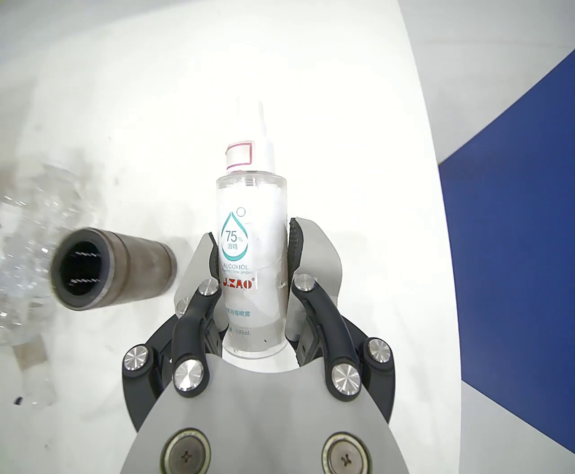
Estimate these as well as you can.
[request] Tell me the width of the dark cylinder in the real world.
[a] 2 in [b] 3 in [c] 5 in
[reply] a
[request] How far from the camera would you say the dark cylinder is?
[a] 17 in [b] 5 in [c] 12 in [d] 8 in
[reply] b
